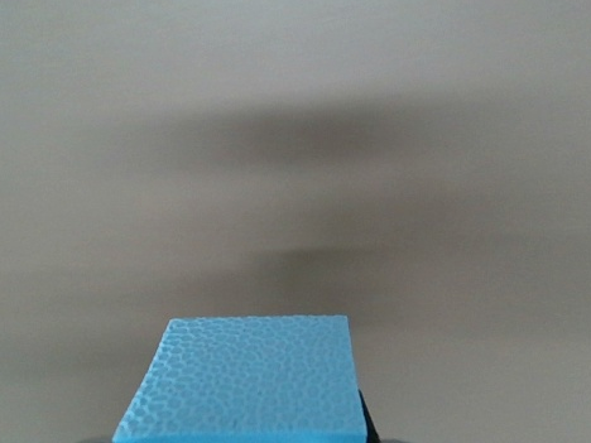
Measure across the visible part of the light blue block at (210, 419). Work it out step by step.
Physical span ≈ 6.1 cm
Edges: (123, 419), (364, 419)
Apparent span = 364 - 123 = 241 px
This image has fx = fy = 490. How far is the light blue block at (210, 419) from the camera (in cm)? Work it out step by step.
Depth = focal length * physical span / apparent span = 490 * 6.1 / 241 = 12.4 cm
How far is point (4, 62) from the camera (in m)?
0.24
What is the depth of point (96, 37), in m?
0.23
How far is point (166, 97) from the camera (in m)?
0.24
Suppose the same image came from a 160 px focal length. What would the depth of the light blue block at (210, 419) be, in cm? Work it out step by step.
Depth = focal length * physical span / apparent span = 160 * 6.1 / 241 = 4.0 cm
